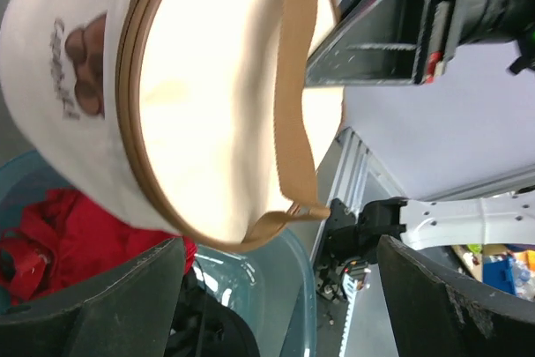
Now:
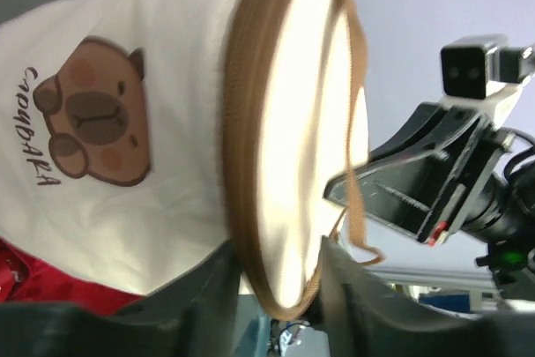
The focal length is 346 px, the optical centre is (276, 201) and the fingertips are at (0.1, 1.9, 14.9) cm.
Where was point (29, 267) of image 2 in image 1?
[54, 251]
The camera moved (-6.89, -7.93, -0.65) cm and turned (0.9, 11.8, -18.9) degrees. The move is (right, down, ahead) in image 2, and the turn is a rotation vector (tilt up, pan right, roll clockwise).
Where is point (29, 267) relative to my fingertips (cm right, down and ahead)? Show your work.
Match in image 1: (54, 251)
Lens distortion: small
Without the rotation = (54, 251) rotated by (-0.9, -11.8, 18.9) degrees = (-69, 165)
Disparity in y = 165 - 267 = -102 px
Pixels from centre = 165 - 201 = -36 px
Depth = (focal length * move down - pixels from centre * move ahead) / disparity = (346 * (-7.93) - (-36) * (-0.65)) / (-102) = (-2743.78 - 23.4) / (-102) = -2767.18 / (-102) = 27.1 cm
Right of the camera: about -19.7 cm
Down from the camera: about 5.3 cm
From the fingertips = (right, down, depth) - fingertips = (-19.7, 5.3, 27.1) - (0.1, 1.9, 14.9) = (-19.8, 3.4, 12.2) cm
Between the fingers? no
